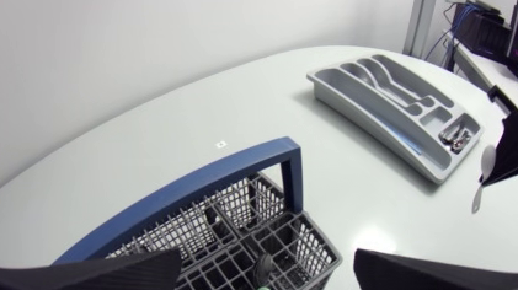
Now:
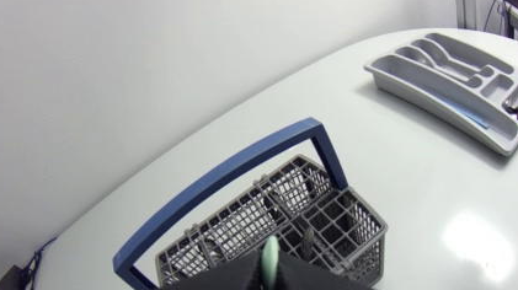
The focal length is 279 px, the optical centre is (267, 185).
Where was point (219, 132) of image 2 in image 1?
[145, 118]
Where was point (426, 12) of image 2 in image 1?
[373, 30]
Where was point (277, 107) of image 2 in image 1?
[210, 101]
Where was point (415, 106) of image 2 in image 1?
[352, 123]
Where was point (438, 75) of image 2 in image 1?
[380, 97]
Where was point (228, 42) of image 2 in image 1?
[173, 24]
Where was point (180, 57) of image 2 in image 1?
[120, 30]
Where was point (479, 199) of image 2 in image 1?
[408, 222]
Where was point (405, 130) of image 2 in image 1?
[340, 146]
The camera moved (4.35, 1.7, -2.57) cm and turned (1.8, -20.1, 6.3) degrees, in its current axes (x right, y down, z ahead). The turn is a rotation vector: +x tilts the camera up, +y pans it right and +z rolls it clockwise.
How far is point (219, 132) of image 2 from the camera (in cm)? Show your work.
In image 1: (145, 118)
Lens distortion: too large to triangulate
Depth by eye ≈ 66.8 cm
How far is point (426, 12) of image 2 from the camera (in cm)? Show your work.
In image 1: (373, 30)
Lens distortion: too large to triangulate
Depth by eye ≈ 83.2 cm
